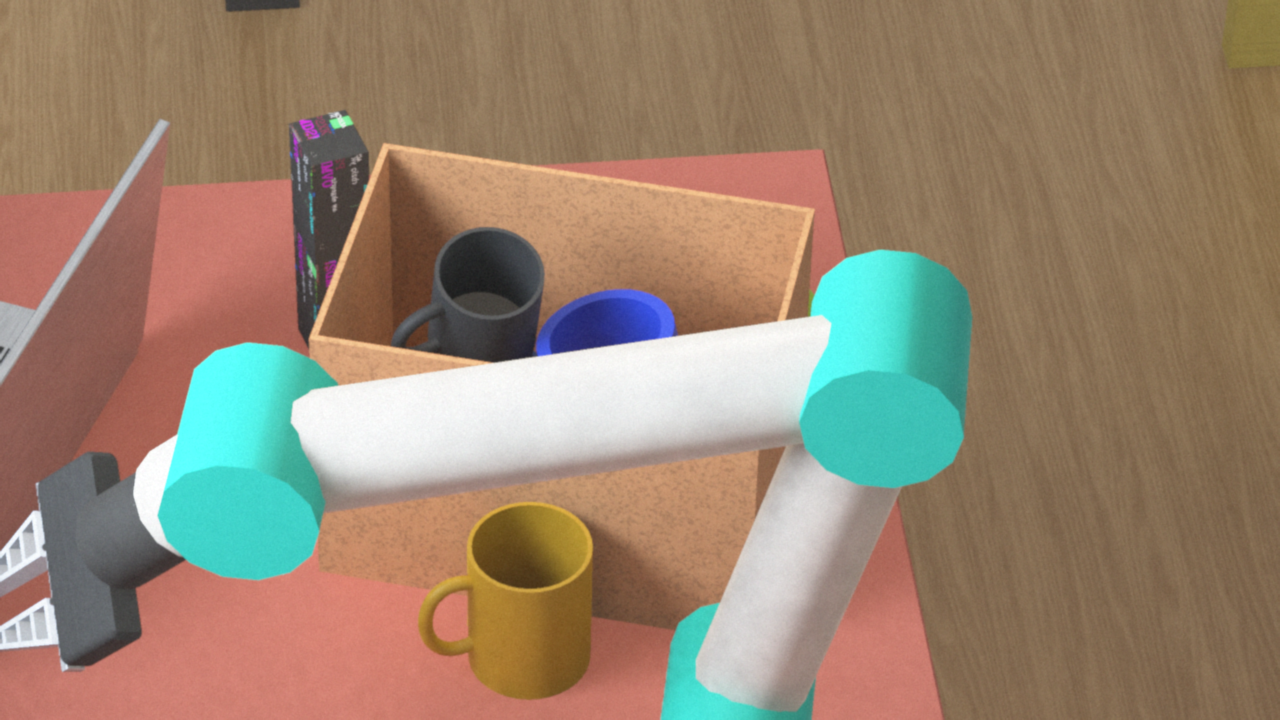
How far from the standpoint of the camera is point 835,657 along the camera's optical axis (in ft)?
9.801

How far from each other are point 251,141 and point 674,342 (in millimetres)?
2046

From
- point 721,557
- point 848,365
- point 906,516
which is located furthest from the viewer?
point 906,516

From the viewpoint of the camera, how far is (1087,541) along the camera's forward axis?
4.084 metres

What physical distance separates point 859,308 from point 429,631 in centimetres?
57.4

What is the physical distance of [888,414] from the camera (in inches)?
96.01

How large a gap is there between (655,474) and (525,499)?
9.8cm

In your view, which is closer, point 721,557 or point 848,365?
point 848,365

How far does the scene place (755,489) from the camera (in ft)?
9.494

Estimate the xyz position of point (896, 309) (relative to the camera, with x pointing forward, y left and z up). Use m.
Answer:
(2.453, -0.142, 0.028)

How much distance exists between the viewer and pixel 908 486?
4131 mm

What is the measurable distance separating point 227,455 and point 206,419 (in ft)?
0.124

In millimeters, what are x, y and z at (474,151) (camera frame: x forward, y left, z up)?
(4463, 167, 211)

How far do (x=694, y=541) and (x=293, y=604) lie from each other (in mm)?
286

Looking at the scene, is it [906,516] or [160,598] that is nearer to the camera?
[160,598]

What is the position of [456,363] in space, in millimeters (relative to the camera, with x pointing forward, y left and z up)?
(2871, 119, -2)

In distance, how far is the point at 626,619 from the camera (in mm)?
3005

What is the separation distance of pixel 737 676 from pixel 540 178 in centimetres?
51.2

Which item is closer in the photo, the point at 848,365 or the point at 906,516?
the point at 848,365

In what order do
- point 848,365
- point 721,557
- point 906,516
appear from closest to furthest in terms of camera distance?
point 848,365, point 721,557, point 906,516

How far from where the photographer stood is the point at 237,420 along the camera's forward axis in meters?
2.456

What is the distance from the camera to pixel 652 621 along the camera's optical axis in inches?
118.14

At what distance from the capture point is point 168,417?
10.306 ft
